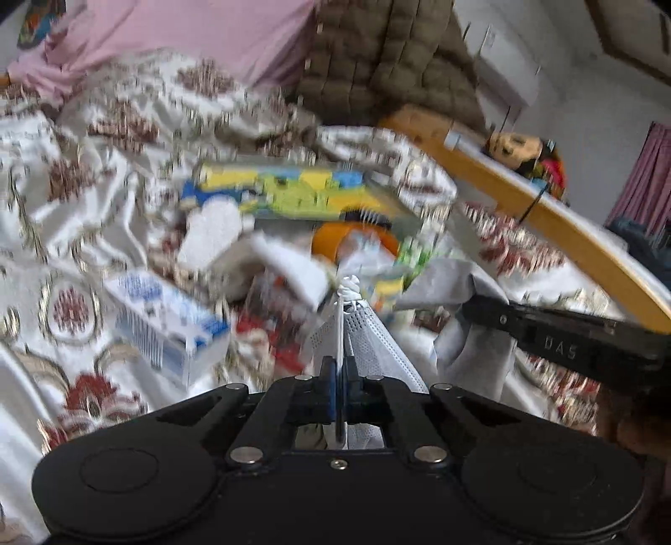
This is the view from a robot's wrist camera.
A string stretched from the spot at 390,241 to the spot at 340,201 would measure 257 mm.
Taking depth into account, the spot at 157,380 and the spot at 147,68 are 785 mm apart.
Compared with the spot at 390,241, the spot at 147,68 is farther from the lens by 177 mm.
